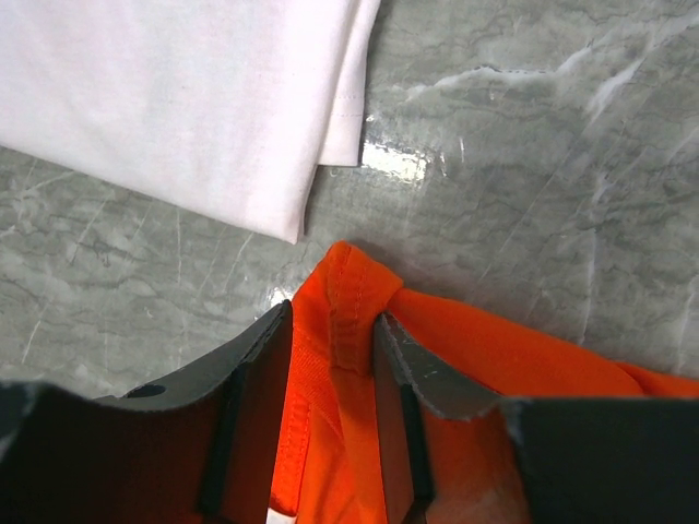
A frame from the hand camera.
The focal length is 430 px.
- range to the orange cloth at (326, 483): 0.186 m.
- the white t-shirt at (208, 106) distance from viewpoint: 0.159 m.
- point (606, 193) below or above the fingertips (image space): Above.
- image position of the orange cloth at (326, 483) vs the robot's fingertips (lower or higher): Lower.
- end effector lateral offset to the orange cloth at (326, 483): 0.003 m to the left.
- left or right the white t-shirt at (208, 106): Left.
